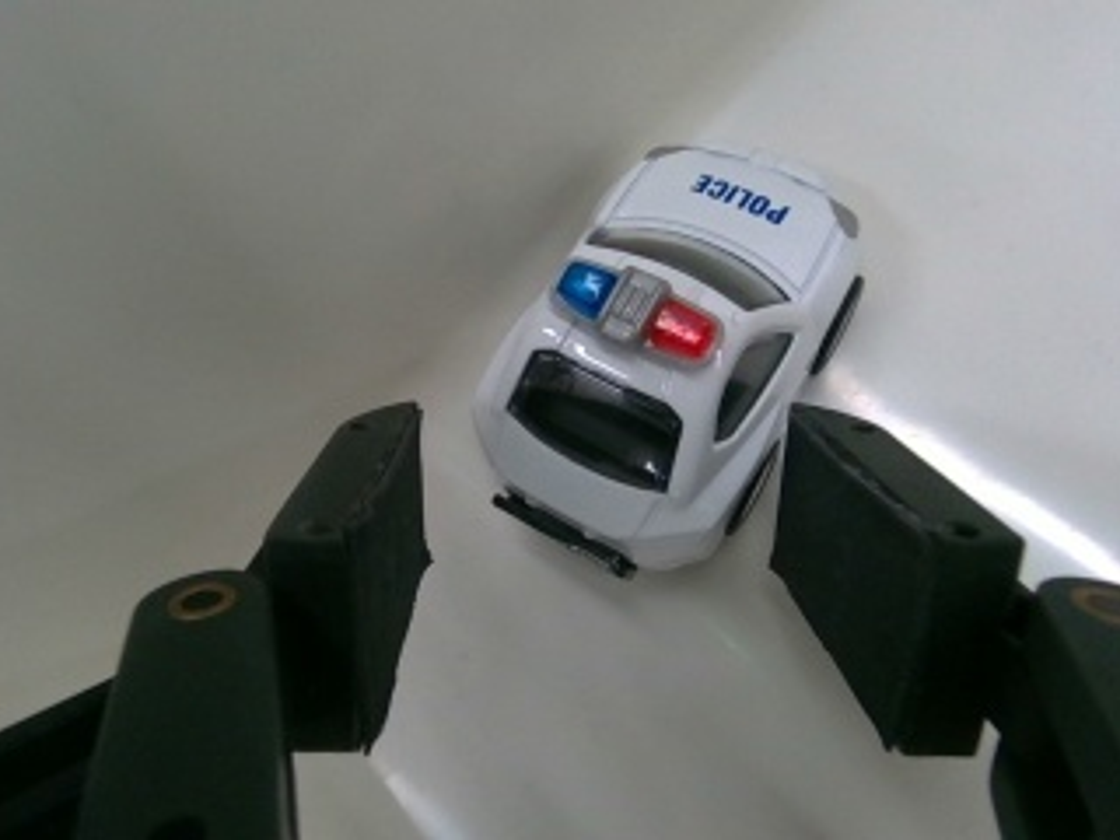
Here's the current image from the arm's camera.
Query: Does the police car at column 673, row 362 fit in 1.4 centimetres of space side to side?
A) No
B) Yes
Result: A
Query: How much does the police car at column 673, row 362 measure along its longest side?
A) 13 centimetres
B) 6 centimetres
C) 1 centimetre
D) 3 centimetres
Result: B
Query: Can you tell how far the police car at column 673, row 362 is from the camera?
A) 69 centimetres
B) 18 centimetres
C) 9 centimetres
D) 35 centimetres
Result: C
